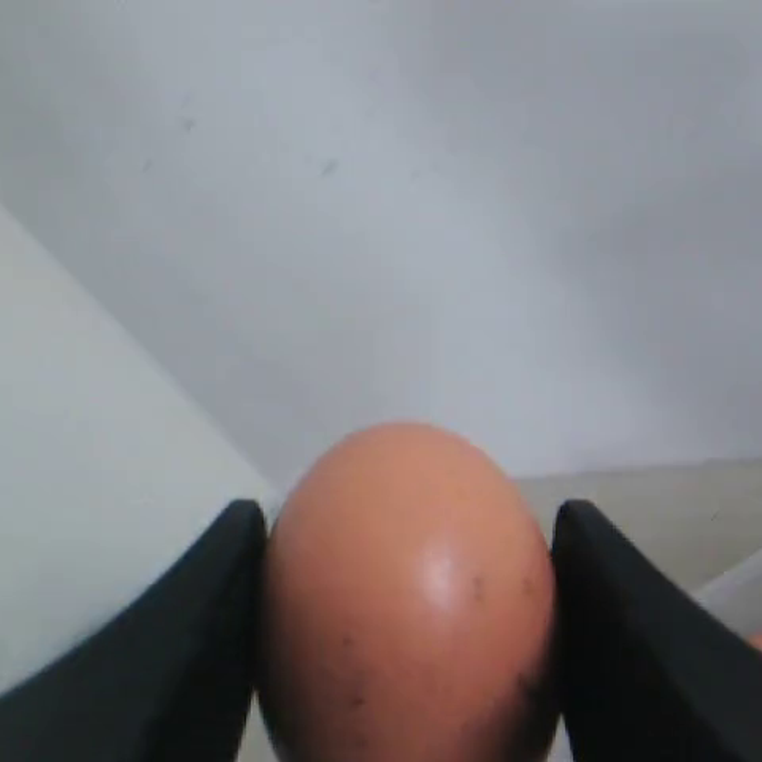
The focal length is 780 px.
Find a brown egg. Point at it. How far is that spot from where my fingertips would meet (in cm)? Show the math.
Where the fingertips would meet: pixel (413, 555), depth ≈ 12.0 cm
Brown egg: pixel (407, 638), depth ≈ 9.1 cm
Forward = object depth - fingertip depth = 9.1 - 12.0 = -2.9 cm
Right of the fingertips ≈ -0.1 cm
Down from the fingertips ≈ 0.2 cm
Straight-line distance = sqrt(forward^2 + right^2 + down^2) = sqrt((-2.9)^2 + (-0.1)^2 + 0.2^2) = 2.9 cm
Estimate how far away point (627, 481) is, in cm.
58.5
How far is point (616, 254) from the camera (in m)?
0.48
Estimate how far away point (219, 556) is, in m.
0.10
